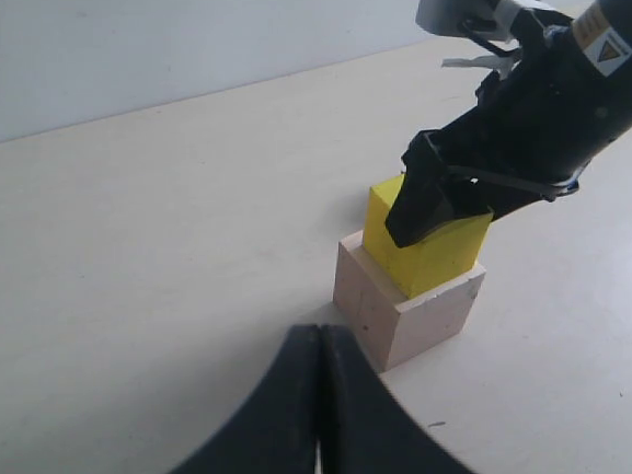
**Tell me the distance from the viewpoint to pixel x=82, y=227. Answer in cm. A rough figure will do. Say it as you would aloud.**
fifty-one centimetres

**Which sits in front relative to the camera, pixel x=31, y=470 or pixel x=301, y=146?**
pixel x=31, y=470

**Find the distance between pixel x=377, y=428 and the camera. Answer in cm. A rough figure will do. Say it as you would aloud.**
eight centimetres

**How far is pixel x=563, y=69 from where the picture was taken? Answer in cm. A rough figure will do. Say it as you would aloud.**
twenty-four centimetres

**What's the range from the camera to pixel x=532, y=99? Answer in cm. A rough figure will do. Say it as you would aloud.**
twenty-six centimetres

**Measure how far pixel x=460, y=337 and pixel x=31, y=470 are from each other. Answer in cm. A rough figure will do. Say it as you would aloud.**
thirty-three centimetres

**Quick one: depth of pixel x=460, y=337? Answer in cm. A rough figure will do. Say it as you would aloud.**
forty-five centimetres

